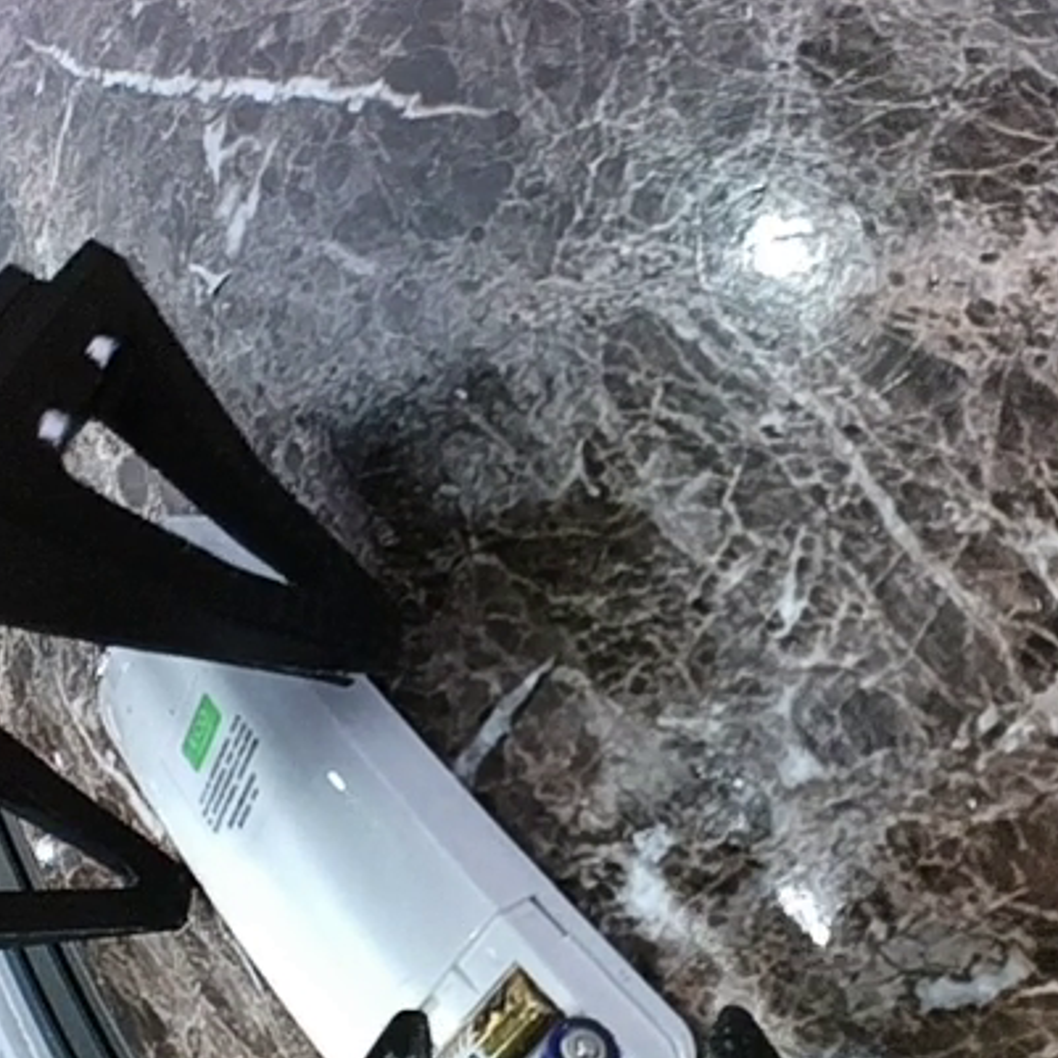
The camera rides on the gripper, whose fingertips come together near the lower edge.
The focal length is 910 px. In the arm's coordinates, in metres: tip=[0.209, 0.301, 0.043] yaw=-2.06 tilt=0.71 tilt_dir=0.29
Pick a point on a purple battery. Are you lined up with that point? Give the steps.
Purple battery: at (576, 1056)
Spot straight below the gripper: (693, 957)
Error right in the image ≈ -0.012 m
Error up in the image ≈ -0.013 m
Image right, in the arm's axes = (cos(yaw), sin(yaw)) = (cos(-2.06), sin(-2.06)) = (-0.470, -0.883)
Image up, in the arm's axes = (-sin(yaw), cos(yaw)) = (0.883, -0.470)
Move = error right * image right + error up * image up = -0.012 * (-0.470, -0.883) + (-0.013) * (0.883, -0.470) = (-0.006, 0.017) m
New position = tip + move = (0.209, 0.301) + (-0.006, 0.017) = (0.203, 0.318) m
Distance to move = sqrt((-0.006)^2 + 0.017^2) = 0.018 m
Lined up (within 0.02 m)? 0.018 < 0.02, so yes
